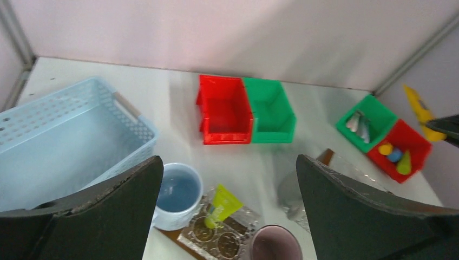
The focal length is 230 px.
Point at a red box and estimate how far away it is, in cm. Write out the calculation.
Pixel: (227, 122)
Endpoints: (200, 109), (250, 108)
Span in the image = sqrt((250 - 200)^2 + (109 - 108)^2) = 50 px
True span: about 12.7 cm
Depth = focal length * true span / span in the image = 230 * 12.7 / 50 = 58.4 cm
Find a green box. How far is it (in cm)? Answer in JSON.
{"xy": [274, 117], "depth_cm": 68.5}
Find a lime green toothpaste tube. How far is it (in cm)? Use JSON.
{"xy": [227, 204], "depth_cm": 35.1}
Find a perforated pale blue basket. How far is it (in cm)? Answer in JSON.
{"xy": [77, 135], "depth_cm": 50.3}
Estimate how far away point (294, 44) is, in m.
0.71
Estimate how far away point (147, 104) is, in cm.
60.7
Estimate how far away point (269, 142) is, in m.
0.60
